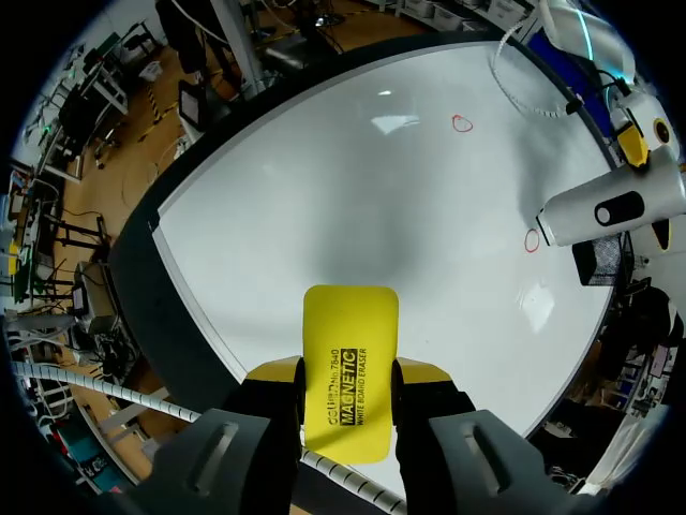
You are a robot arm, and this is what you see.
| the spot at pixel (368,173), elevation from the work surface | 0 in |
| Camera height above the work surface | 8 in |
